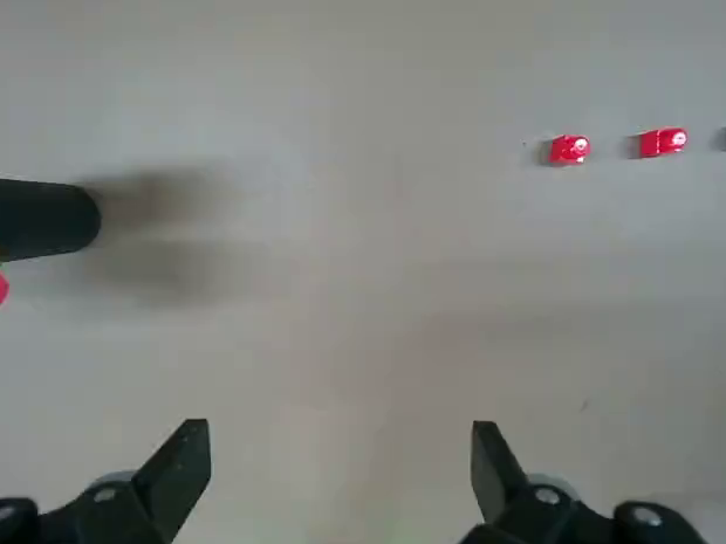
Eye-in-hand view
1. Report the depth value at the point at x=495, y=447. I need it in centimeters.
Roughly 11.8 cm.
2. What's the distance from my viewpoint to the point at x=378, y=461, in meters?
Roughly 0.686 m.
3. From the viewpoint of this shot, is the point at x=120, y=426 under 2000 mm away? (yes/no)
Yes.
